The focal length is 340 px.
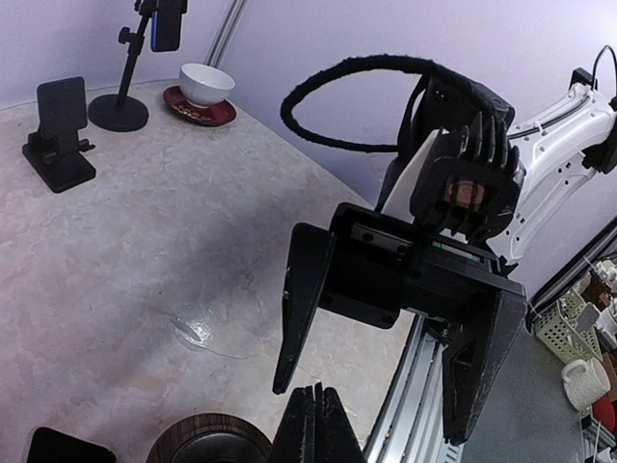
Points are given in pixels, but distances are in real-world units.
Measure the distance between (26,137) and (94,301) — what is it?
303mm

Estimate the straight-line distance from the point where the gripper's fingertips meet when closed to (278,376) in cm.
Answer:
4.5

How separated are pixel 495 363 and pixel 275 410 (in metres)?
0.23

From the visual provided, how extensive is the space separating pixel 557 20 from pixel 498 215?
2.153 ft

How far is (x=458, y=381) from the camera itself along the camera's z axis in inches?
5.79

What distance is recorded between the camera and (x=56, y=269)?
278 mm

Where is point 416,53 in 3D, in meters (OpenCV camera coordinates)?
(0.223, -0.370, 0.617)

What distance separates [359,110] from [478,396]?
0.68 m

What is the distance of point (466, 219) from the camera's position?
133mm

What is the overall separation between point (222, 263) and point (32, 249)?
0.23m

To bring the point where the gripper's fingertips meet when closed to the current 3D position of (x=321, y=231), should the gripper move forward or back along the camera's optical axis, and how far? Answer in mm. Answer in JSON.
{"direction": "forward", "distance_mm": 76}

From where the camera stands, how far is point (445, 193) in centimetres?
12.4

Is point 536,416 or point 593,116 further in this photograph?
point 536,416

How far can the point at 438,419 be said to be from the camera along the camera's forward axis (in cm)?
36.6

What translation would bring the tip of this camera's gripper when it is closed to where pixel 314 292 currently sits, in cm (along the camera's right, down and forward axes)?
(0.1, -2.4, 5.4)

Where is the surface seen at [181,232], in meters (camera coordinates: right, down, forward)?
(-0.158, 0.001, 0.402)

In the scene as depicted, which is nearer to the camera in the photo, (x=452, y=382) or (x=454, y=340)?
(x=452, y=382)

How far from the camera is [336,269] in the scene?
0.18m

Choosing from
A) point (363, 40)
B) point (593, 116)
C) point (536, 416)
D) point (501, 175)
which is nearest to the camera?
point (501, 175)

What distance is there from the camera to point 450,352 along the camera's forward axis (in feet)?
0.56

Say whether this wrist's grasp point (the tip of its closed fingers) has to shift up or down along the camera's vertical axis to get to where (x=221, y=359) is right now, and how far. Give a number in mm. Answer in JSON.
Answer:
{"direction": "down", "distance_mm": 74}

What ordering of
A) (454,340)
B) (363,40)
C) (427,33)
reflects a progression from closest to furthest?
(454,340)
(427,33)
(363,40)

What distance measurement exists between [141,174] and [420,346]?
1.542 feet

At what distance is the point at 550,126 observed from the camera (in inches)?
10.19

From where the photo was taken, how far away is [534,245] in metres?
0.65

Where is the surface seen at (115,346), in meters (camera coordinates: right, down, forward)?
(-0.176, 0.104, 0.263)

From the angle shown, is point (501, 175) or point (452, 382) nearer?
point (501, 175)
